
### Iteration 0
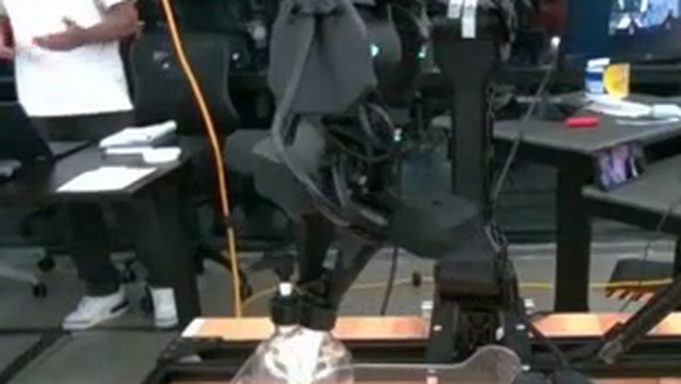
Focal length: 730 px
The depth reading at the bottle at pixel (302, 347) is 1.9 feet.
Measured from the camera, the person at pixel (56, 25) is 8.2 feet away.

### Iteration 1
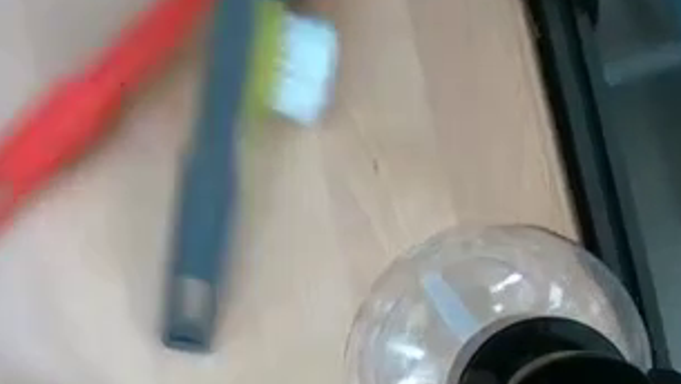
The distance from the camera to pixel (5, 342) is 0.9 feet.
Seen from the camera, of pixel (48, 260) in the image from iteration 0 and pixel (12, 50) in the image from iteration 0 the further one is pixel (48, 260) in the image from iteration 0.
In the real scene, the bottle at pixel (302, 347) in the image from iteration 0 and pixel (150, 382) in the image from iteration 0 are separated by 1.1 feet, point to point.

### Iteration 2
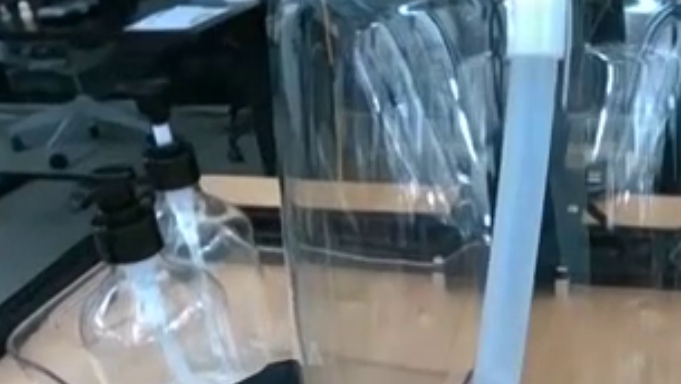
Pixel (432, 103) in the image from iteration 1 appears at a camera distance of 1.0 feet.

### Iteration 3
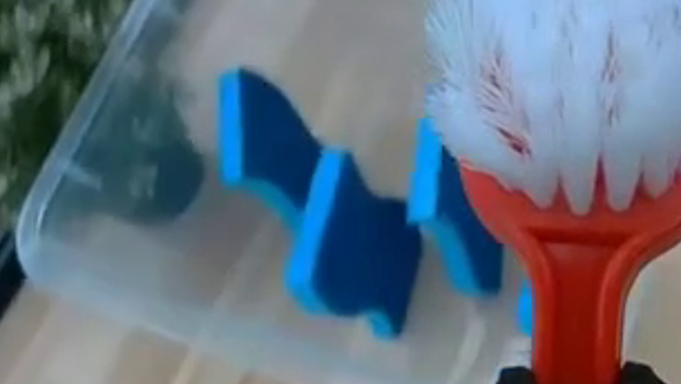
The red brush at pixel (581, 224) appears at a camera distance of 0.3 feet.
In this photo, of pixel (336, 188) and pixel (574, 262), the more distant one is pixel (336, 188).
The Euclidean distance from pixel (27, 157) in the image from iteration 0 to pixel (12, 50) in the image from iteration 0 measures 1.7 feet.

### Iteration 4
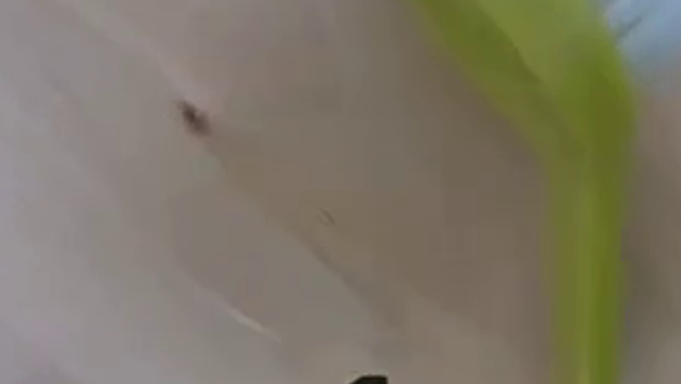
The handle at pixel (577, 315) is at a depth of 0.4 feet.
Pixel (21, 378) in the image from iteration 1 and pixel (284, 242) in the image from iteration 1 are 0.3 feet apart.

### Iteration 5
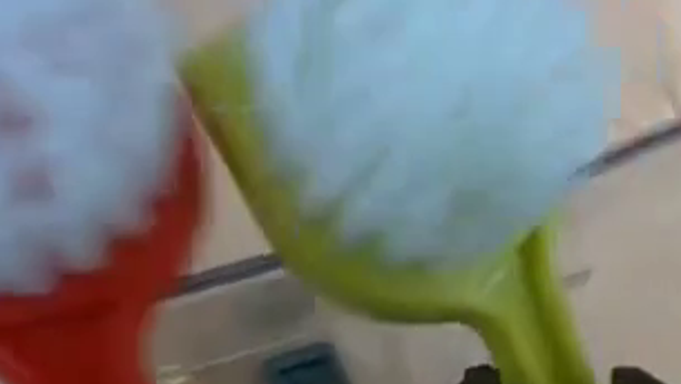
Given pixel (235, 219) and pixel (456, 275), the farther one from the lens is pixel (235, 219).
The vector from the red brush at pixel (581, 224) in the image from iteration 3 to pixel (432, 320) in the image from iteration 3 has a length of 1.0 feet.
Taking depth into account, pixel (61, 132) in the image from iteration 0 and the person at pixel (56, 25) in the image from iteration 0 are 1.1 feet apart.
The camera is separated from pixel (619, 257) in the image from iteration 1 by 1.0 feet.
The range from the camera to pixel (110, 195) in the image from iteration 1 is 1.0 feet.
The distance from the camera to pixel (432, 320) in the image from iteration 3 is 1.3 feet.
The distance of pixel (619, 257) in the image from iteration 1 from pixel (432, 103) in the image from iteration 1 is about 0.3 feet.
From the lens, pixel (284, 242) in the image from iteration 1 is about 1.0 feet away.
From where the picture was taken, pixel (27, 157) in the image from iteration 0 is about 7.4 feet away.
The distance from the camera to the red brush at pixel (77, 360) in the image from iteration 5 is 0.3 feet.
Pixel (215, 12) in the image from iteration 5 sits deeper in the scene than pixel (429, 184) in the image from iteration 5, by 0.3 feet.
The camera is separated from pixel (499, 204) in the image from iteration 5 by 0.3 feet.
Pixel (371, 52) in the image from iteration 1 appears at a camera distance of 1.0 feet.
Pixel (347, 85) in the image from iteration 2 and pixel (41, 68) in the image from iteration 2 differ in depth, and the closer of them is pixel (347, 85) in the image from iteration 2.
